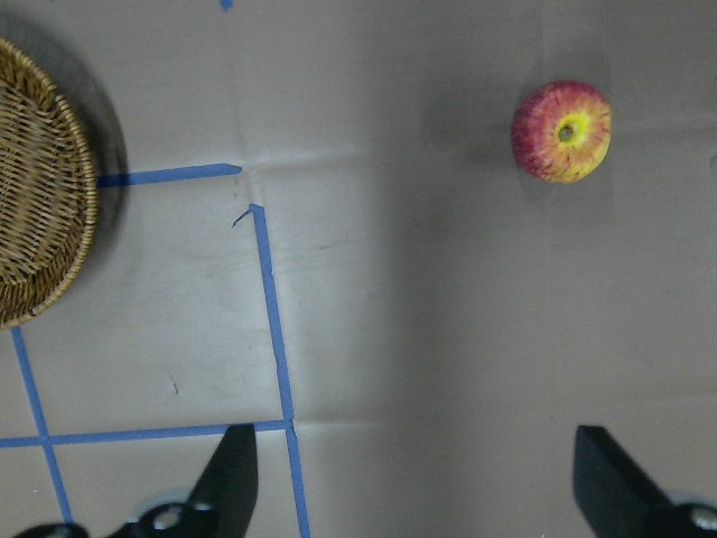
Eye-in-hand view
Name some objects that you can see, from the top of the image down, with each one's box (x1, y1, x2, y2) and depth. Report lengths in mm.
1. brown wicker basket: [0, 37, 97, 330], 426 mm
2. red apple: [511, 81, 612, 184], 346 mm

